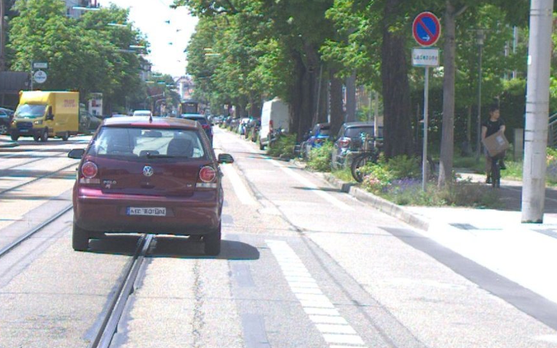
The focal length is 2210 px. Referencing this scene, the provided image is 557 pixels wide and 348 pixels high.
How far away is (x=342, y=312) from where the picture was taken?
17344 millimetres

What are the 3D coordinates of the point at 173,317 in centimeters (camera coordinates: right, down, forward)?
(-78, 106, 1642)

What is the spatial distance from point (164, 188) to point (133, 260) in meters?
0.83

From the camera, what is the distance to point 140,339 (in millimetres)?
15066

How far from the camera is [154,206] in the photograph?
22.7m

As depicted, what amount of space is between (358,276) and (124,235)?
316 cm

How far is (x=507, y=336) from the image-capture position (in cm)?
1610

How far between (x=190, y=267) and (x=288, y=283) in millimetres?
2151

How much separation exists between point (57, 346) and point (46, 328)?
1.08 m

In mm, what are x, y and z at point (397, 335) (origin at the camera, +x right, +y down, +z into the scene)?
(837, 1132, 15676)

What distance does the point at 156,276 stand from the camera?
66.3ft

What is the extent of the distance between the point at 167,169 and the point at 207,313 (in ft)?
20.4

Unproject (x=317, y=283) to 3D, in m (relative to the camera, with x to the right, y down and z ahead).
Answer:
(0.36, 1.00, 20.16)

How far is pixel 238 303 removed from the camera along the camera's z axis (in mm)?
17683

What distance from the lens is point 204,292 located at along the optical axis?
18718mm

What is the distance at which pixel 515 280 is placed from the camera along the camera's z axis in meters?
22.7

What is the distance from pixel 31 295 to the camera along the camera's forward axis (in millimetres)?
17883

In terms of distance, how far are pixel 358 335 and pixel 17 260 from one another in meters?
7.45
